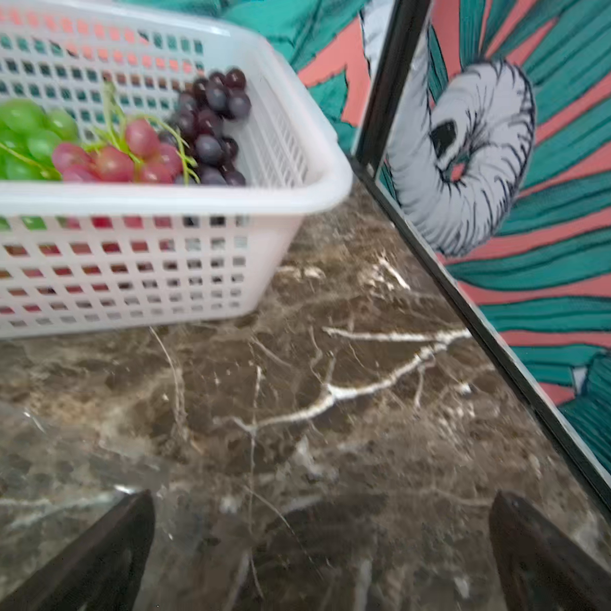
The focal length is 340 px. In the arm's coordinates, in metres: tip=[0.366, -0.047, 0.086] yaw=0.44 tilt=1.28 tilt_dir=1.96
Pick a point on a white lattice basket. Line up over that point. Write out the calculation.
White lattice basket: pixel (301, 196)
Where the gripper would land: (291, 575)
Error right in the image: about -0.014 m (as if seen from straight overhead; perspective puts the point's pixel right of the landing spot)
Error up in the image: about 0.097 m
Image right, in the arm's axes = (cos(yaw), sin(yaw)) = (cos(0.44), sin(0.44)) = (0.905, 0.426)
Image up, in the arm's axes = (-sin(yaw), cos(yaw)) = (-0.426, 0.905)
Move = error right * image right + error up * image up = -0.014 * (0.905, 0.426) + 0.097 * (-0.426, 0.905) = (-0.054, 0.082) m
Target = tip + move = (0.366, -0.047) + (-0.054, 0.082) = (0.312, 0.035) m
Distance to move = sqrt((-0.054)^2 + 0.082^2) = 0.098 m
Already lined up (within 0.02 m)? 0.098 >= 0.02, so no
